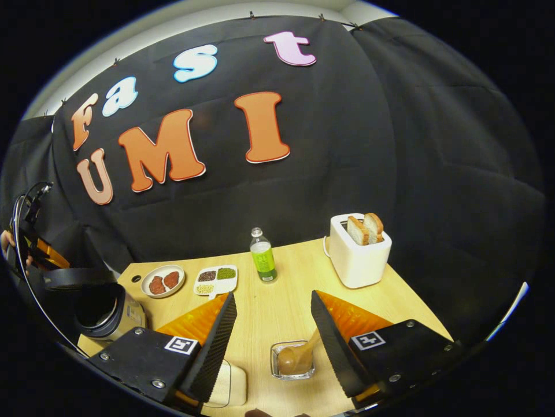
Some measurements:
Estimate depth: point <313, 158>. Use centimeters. 68.9 cm
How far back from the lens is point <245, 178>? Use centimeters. 69.5 cm
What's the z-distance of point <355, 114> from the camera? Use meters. 0.631 m
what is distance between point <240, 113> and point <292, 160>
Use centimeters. 28.2 cm
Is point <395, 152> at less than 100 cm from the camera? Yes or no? yes
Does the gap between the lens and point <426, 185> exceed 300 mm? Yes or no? yes
